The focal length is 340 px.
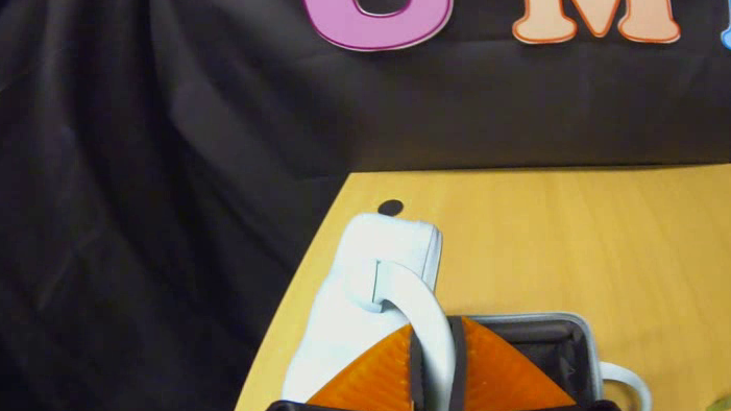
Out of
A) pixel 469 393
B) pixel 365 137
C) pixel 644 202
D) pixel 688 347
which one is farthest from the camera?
pixel 365 137

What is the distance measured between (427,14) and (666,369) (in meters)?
0.733

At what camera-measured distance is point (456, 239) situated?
1.885 ft

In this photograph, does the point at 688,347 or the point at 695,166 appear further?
the point at 695,166

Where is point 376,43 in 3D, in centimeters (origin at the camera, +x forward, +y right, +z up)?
(54.1, 0.6, 33.1)

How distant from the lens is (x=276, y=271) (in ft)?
3.366

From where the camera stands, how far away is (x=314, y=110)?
0.699 m

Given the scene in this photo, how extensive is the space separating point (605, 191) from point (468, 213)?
0.297 m

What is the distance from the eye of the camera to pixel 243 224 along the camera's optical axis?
3.092 ft

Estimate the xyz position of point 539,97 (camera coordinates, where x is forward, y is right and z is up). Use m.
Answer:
(0.528, 0.316, 0.231)

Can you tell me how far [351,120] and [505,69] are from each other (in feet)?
1.106

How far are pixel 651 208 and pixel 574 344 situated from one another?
0.384 meters

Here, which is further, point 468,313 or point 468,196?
point 468,196

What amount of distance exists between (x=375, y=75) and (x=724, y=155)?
843 mm

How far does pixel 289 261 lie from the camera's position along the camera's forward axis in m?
1.051

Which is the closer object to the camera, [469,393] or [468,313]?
[469,393]

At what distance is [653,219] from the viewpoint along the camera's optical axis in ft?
1.488

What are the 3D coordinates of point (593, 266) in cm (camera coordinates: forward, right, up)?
(43.7, 35.9, -11.9)

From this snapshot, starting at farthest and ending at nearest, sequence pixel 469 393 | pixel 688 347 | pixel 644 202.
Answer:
1. pixel 644 202
2. pixel 688 347
3. pixel 469 393

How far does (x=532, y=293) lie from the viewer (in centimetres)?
44.2

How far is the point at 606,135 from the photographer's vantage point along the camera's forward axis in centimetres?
53.4

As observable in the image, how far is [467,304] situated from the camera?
46.6 centimetres

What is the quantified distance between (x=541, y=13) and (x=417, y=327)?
1.869 feet
